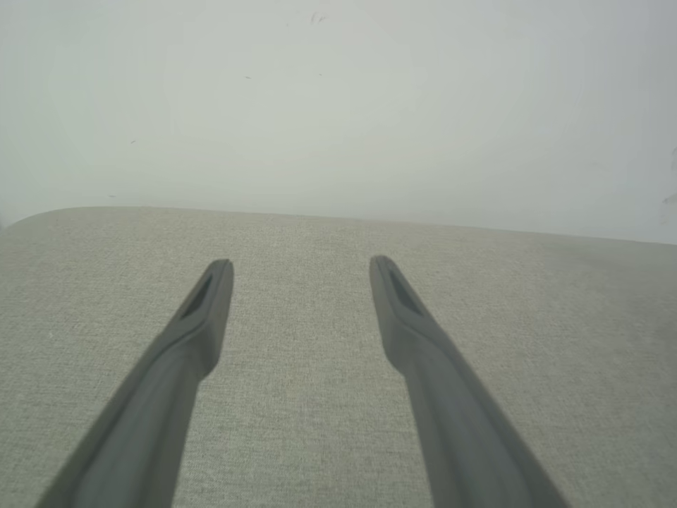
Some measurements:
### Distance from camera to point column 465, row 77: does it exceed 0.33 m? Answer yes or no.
Yes.

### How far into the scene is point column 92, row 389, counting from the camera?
Close to 0.220 m.

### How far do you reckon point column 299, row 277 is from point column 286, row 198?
Roughly 0.345 m.

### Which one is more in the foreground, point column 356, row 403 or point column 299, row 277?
The closer one is point column 356, row 403.

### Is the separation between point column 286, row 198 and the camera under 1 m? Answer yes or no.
Yes.

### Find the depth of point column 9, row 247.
I'd say 0.358 m.

